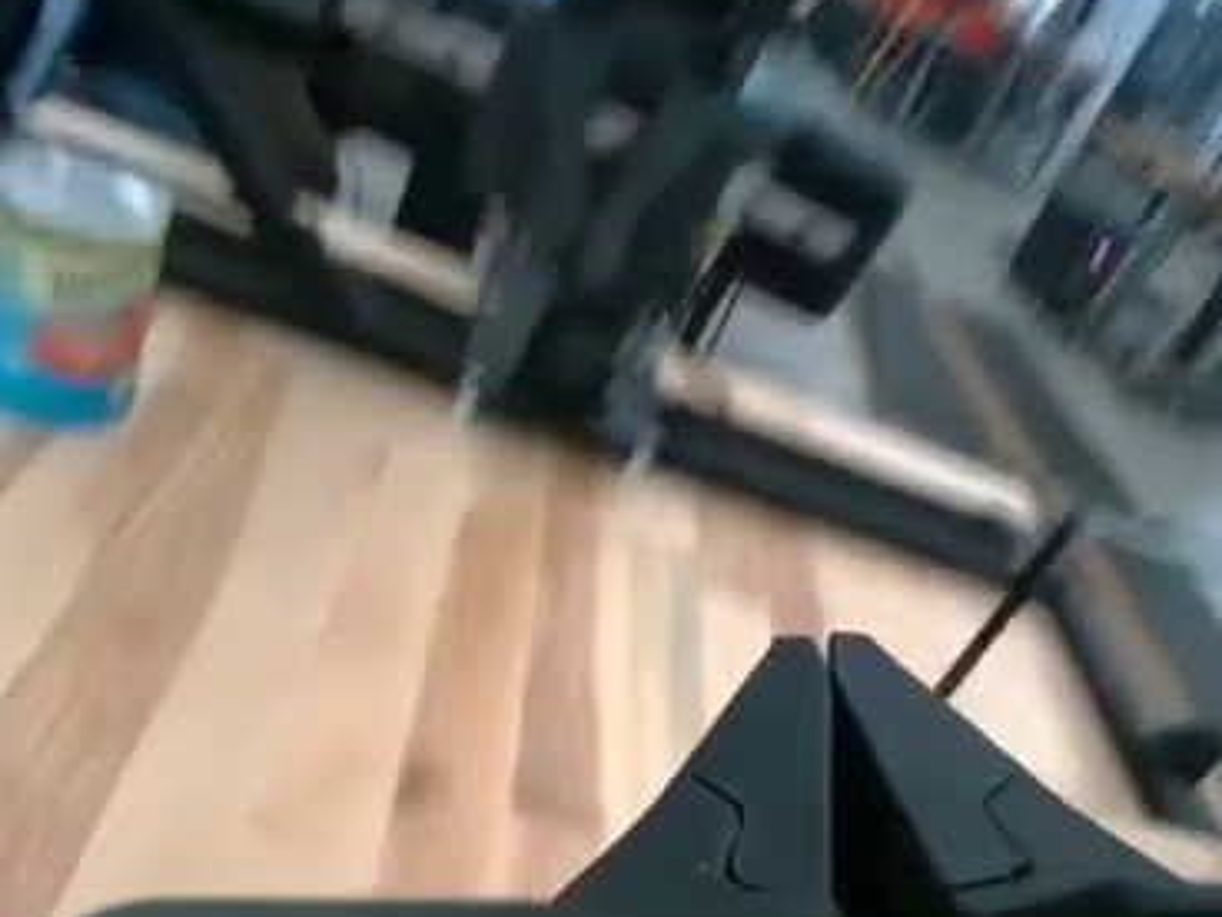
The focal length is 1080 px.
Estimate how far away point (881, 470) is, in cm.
79.0
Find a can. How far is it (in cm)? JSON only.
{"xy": [74, 214], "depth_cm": 42.7}
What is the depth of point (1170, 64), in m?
4.66
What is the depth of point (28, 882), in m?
0.31
